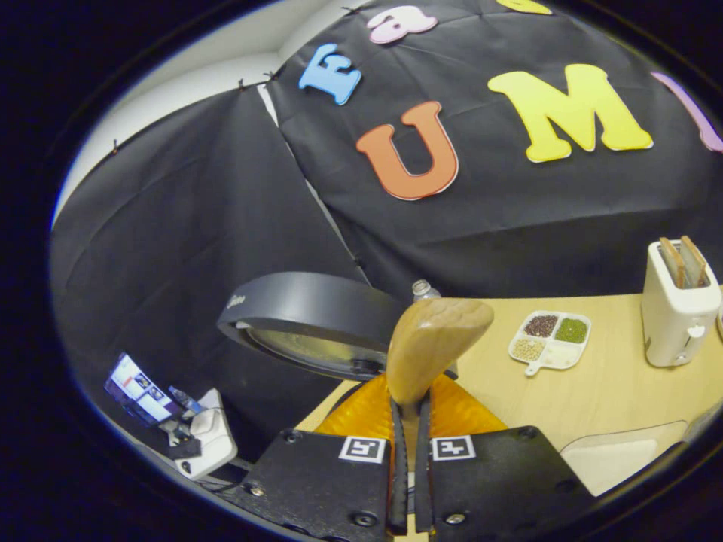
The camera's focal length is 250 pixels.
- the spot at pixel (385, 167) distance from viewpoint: 0.705 m.
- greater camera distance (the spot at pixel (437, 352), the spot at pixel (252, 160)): The spot at pixel (252, 160).
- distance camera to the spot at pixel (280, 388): 1.058 m.
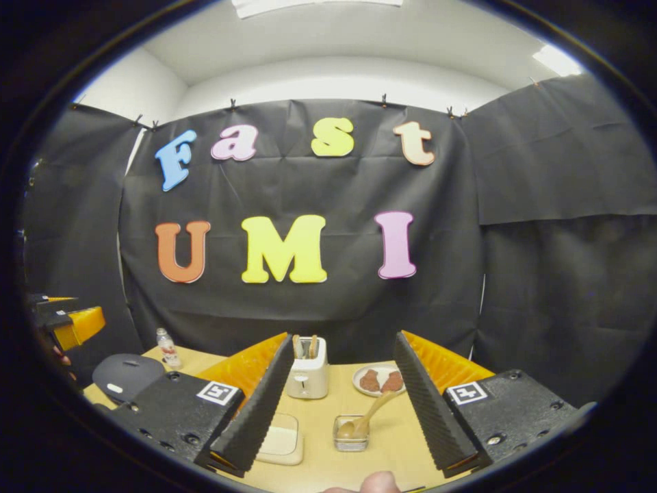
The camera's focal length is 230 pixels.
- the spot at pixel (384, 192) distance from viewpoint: 0.975 m.
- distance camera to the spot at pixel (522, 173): 0.616 m.
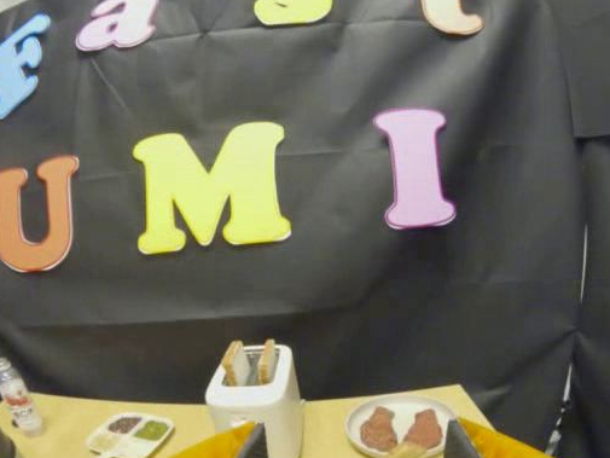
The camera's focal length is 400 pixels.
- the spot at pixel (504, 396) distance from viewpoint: 0.885 m.
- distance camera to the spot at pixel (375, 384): 0.879 m.
